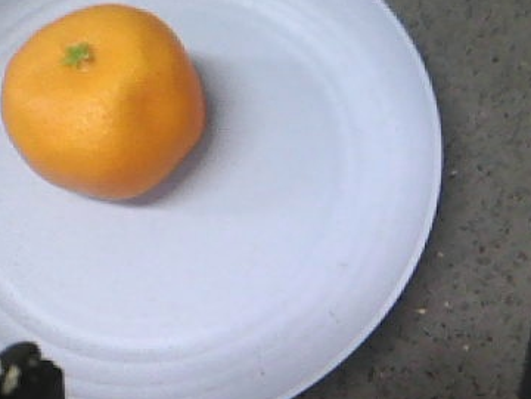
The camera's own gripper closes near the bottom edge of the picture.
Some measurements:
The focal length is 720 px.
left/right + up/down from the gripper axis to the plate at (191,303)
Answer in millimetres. Shift 35 mm to the left and 68 mm down.
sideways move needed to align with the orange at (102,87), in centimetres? It comes to 6.3 cm to the left.
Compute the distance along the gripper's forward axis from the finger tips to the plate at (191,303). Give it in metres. About 0.147 m, forward only.
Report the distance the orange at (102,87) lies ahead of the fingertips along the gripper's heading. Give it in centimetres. Roughly 14.8 cm ahead of the tips.
